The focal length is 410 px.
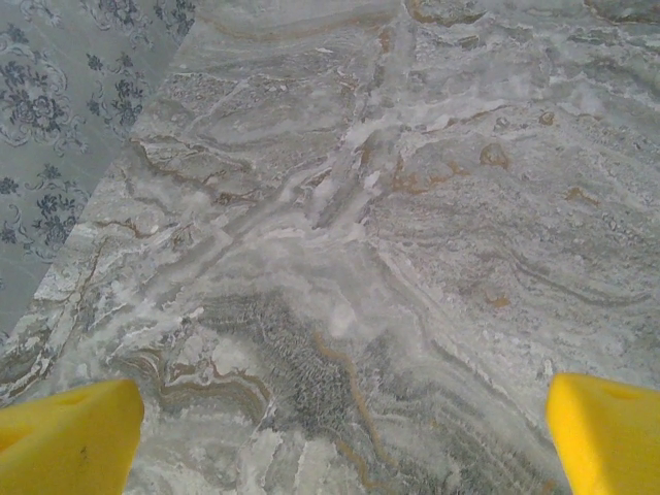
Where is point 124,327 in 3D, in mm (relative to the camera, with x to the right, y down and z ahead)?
(-107, 40, 204)

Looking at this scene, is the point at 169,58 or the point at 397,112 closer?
the point at 397,112

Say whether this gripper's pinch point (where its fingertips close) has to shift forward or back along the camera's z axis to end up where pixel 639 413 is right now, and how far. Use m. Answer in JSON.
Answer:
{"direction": "back", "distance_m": 0.023}

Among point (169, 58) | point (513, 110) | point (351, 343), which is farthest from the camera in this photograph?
point (169, 58)

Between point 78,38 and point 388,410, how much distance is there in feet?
1.094

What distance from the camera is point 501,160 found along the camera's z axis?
0.196 metres

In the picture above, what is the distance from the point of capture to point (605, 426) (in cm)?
7.3

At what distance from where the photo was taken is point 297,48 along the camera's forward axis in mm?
273

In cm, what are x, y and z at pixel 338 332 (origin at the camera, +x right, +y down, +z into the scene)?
(0.2, 3.7, 17.7)

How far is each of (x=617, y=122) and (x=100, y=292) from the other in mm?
277

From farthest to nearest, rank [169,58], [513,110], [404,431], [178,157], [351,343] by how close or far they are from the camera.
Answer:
[169,58], [178,157], [513,110], [351,343], [404,431]

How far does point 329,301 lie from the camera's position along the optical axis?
18.4cm

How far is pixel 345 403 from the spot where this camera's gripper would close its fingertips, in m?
0.075

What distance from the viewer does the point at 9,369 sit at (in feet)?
0.686

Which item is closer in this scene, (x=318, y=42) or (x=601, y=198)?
(x=601, y=198)

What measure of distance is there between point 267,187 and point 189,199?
4.8cm

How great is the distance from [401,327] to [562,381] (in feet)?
0.285

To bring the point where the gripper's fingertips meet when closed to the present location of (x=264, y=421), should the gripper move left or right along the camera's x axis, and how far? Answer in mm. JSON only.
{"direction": "left", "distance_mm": 31}

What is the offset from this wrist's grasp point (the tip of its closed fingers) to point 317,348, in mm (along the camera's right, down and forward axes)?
(-9, 8, 83)

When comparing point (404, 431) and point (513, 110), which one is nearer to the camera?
point (404, 431)

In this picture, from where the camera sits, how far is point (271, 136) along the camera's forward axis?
0.790 feet

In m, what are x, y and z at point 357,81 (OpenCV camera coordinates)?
(0.013, -0.101, 0.245)

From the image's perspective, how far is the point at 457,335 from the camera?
164mm

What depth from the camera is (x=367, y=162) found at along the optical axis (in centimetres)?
21.5

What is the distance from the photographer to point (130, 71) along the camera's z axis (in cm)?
34.2

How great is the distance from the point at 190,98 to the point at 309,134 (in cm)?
10.2

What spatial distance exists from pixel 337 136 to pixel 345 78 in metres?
0.046
